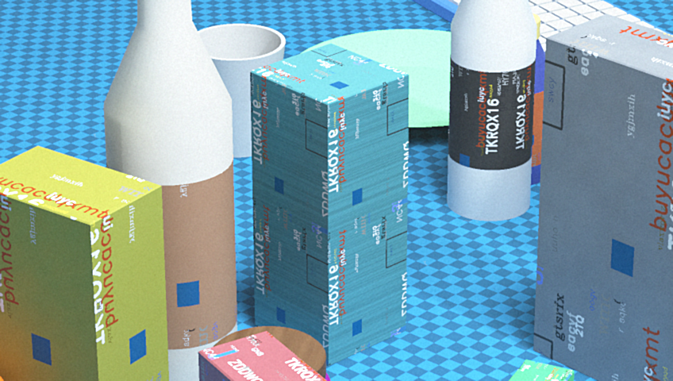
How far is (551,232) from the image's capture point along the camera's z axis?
1411mm

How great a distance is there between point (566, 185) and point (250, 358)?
1.243 feet

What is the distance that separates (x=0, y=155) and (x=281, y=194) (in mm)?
380

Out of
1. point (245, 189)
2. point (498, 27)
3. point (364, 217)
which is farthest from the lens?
point (245, 189)

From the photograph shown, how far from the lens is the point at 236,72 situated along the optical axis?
168.5cm

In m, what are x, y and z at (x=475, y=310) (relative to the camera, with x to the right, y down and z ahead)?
(0.092, 0.080, 1.506)

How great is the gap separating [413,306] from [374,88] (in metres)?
0.190

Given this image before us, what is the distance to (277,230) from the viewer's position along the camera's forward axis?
1.436 meters

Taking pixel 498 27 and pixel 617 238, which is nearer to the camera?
pixel 617 238

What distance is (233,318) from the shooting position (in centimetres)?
140.1

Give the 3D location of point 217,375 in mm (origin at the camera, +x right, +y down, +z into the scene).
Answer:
(-56, 86, 1062)

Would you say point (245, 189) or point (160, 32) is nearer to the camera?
point (160, 32)

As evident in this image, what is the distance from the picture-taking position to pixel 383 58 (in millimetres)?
1883

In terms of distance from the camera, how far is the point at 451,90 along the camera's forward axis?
5.269 ft

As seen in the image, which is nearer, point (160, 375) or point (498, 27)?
point (160, 375)

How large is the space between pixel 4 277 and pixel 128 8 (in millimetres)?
743

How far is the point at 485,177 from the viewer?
1.612 metres

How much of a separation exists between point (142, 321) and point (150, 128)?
0.367 ft

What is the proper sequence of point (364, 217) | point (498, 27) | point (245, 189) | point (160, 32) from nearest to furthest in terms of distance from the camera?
point (160, 32), point (364, 217), point (498, 27), point (245, 189)

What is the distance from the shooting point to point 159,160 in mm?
1325

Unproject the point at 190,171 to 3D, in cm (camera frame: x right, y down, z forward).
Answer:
(-8.5, -1.1, 133.1)

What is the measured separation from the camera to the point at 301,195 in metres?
1.406

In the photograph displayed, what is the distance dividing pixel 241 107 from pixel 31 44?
0.306 m
